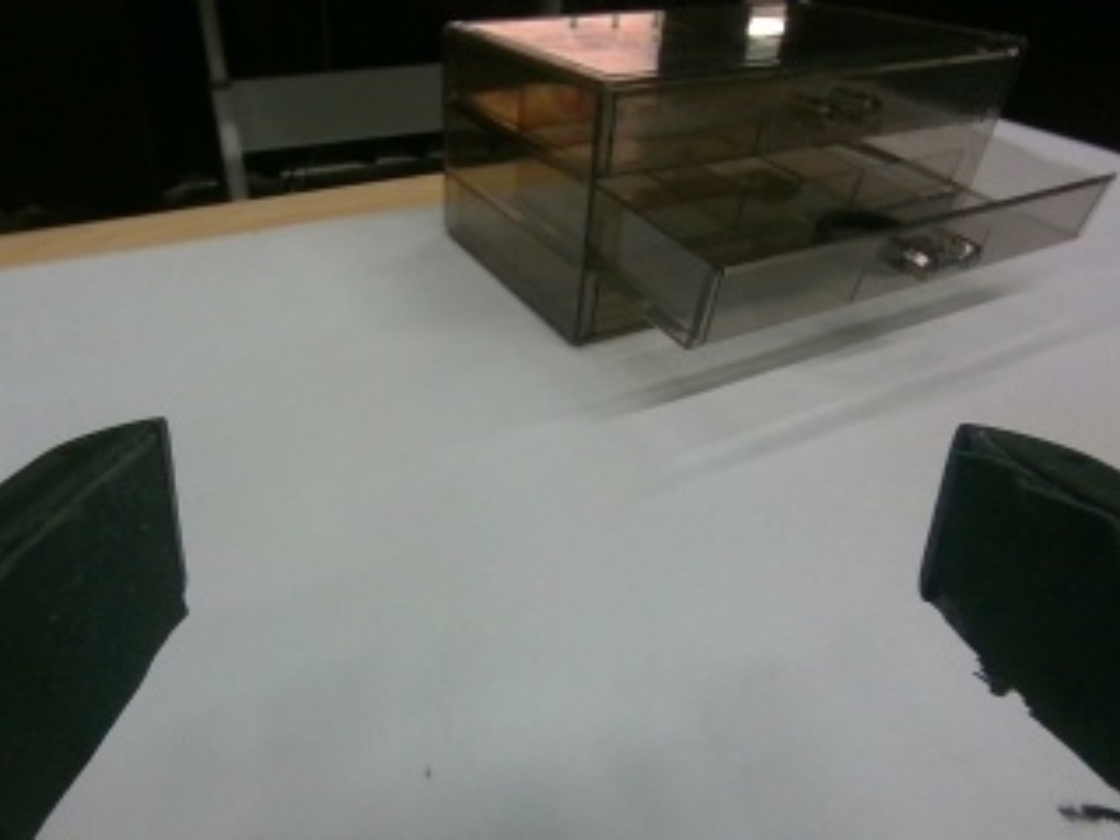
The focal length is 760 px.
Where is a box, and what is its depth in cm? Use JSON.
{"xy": [729, 166], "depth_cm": 30.7}
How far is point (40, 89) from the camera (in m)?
1.489
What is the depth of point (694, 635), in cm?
20.9
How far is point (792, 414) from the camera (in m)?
0.291
